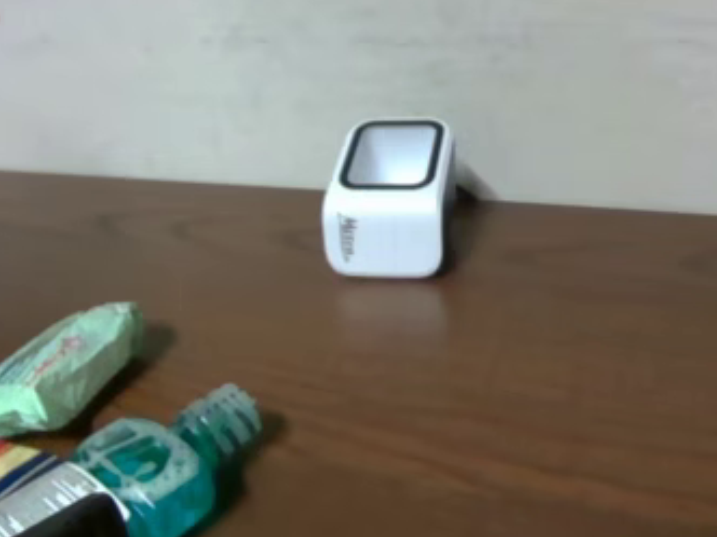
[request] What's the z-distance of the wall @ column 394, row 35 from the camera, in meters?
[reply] approx. 0.594 m
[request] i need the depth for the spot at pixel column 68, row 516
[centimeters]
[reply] approx. 9.0 cm
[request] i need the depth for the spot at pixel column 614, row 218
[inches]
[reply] approx. 22.2 in
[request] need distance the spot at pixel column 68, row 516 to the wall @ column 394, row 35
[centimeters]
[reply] approx. 55.6 cm
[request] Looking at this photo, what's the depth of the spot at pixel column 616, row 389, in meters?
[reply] approx. 0.373 m
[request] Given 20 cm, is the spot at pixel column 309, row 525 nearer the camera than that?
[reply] nope
